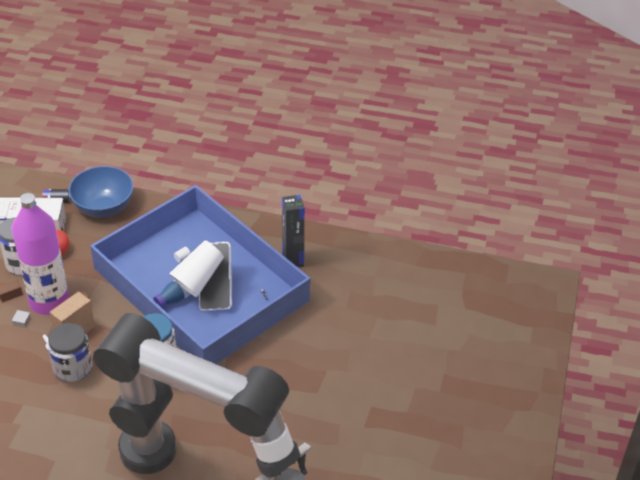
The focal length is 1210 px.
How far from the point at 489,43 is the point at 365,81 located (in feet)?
1.84

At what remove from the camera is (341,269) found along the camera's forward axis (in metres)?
2.76

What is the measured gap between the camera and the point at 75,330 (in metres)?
2.48

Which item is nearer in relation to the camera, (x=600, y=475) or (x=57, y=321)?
(x=57, y=321)

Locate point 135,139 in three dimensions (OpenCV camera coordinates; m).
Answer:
(-0.667, -0.363, 4.358)

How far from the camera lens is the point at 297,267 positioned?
108.49 inches

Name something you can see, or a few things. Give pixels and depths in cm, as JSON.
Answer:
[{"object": "jar", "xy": [69, 352], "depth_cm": 244.9}]

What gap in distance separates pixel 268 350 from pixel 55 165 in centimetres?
192.5

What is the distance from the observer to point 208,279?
2616mm

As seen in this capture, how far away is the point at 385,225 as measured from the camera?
4.07m

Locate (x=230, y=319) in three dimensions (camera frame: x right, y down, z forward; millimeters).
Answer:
(-196, 174, 2641)

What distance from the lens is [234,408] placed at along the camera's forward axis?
2.12 meters

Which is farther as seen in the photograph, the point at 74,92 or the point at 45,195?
the point at 74,92

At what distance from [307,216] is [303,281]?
4.846ft

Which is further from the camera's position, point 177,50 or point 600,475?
point 177,50

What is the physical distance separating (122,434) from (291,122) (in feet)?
7.32

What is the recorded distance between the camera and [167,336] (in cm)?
244.2

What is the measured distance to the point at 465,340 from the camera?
2.61 meters
